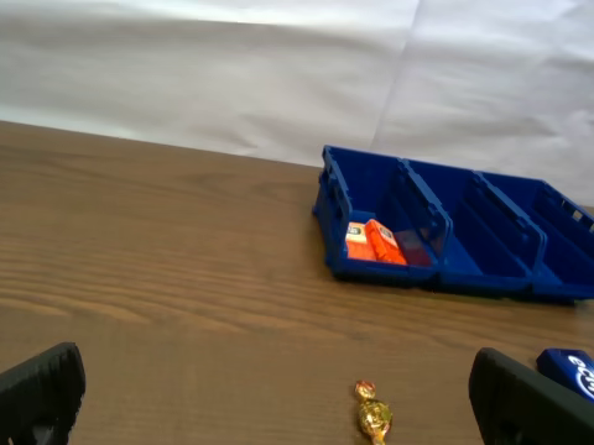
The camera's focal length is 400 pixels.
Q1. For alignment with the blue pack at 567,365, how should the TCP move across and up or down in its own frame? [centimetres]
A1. right by 23.0 cm, down by 17.1 cm

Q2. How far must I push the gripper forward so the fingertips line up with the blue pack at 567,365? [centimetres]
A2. 18.0 cm

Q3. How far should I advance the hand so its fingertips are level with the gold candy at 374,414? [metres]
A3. 0.113 m

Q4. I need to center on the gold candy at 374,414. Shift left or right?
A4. right

